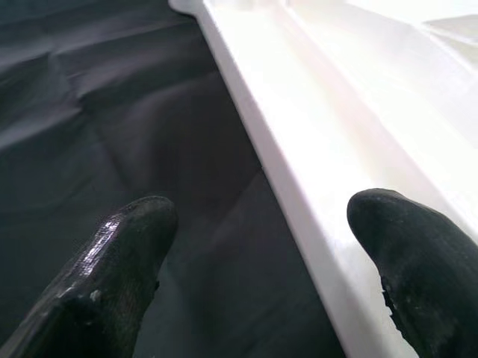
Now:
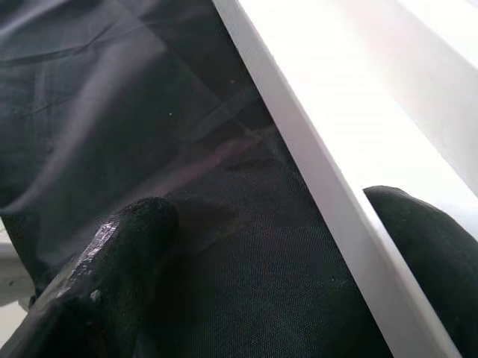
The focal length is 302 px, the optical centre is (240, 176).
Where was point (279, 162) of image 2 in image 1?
moved
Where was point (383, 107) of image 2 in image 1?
out of view
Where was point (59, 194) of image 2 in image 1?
out of view
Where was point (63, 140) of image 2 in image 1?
out of view
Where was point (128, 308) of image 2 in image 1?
on the gripper
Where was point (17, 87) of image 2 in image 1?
out of view
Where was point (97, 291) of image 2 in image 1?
on the gripper
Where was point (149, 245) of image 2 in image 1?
on the gripper
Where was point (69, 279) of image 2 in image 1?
on the gripper
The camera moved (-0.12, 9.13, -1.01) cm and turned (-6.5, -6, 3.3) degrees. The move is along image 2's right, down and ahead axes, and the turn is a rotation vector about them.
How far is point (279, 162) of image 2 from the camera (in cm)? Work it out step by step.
Match in image 1: it moved, so can't triangulate
Estimated depth ≈ 11.2 cm
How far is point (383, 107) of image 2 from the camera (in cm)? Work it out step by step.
Match in image 1: out of view, so can't triangulate
Estimated depth ≈ 12.5 cm
